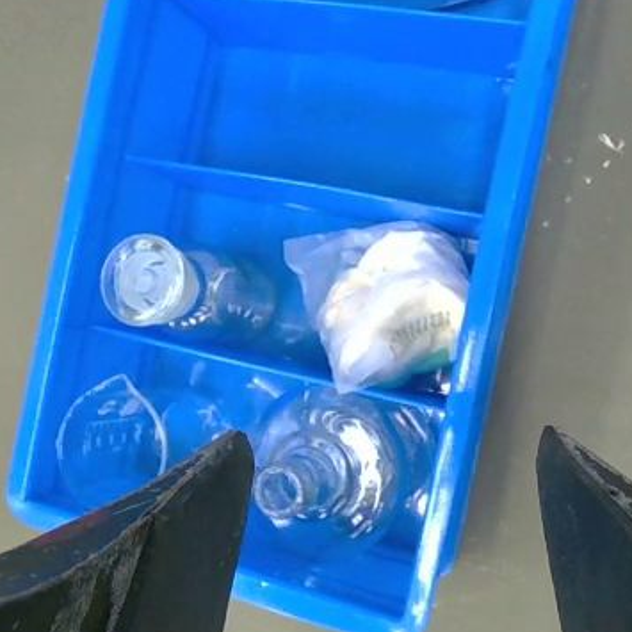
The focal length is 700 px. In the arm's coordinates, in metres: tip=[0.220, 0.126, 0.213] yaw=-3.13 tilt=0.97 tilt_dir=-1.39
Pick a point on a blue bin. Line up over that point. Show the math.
Blue bin: at (259, 114)
Spot straight below the gripper: (481, 426)
Gap right in the picture ≈ -0.126 m
Gap up in the picture ≈ 0.163 m
Picture right, in the arm's axes = (cos(yaw), sin(yaw)) = (cos(-3.13), sin(-3.13)) = (-1.000, -0.012)
Picture up, in the arm's axes = (-sin(yaw), cos(yaw)) = (0.012, -1.000)
Move = gap right × picture right + gap up × picture up = -0.126 × (-1.000, -0.012) + 0.163 × (0.012, -1.000) = (0.128, -0.161) m
Target = tip + move = (0.220, 0.126) + (0.128, -0.161) = (0.348, -0.035) m
Length of the move = √(0.128² + (-0.161)²) = 0.206 m
Already lined up (within 0.02 m)? 0.206 ≥ 0.02, so no
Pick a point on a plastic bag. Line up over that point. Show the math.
Plastic bag: at (385, 287)
Spot straight below the gripper: (481, 426)
Gap right in the picture ≈ -0.045 m
Gap up in the picture ≈ 0.061 m
Picture right, in the arm's axes = (cos(yaw), sin(yaw)) = (cos(-3.13), sin(-3.13)) = (-1.000, -0.012)
Picture up, in the arm's axes = (-sin(yaw), cos(yaw)) = (0.012, -1.000)
Move = gap right × picture right + gap up × picture up = -0.045 × (-1.000, -0.012) + 0.061 × (0.012, -1.000) = (0.046, -0.060) m
Target = tip + move = (0.220, 0.126) + (0.046, -0.060) = (0.266, 0.066) m
Length of the move = √(0.046² + (-0.060)²) = 0.076 m
Already lined up (within 0.02 m)? 0.076 ≥ 0.02, so no
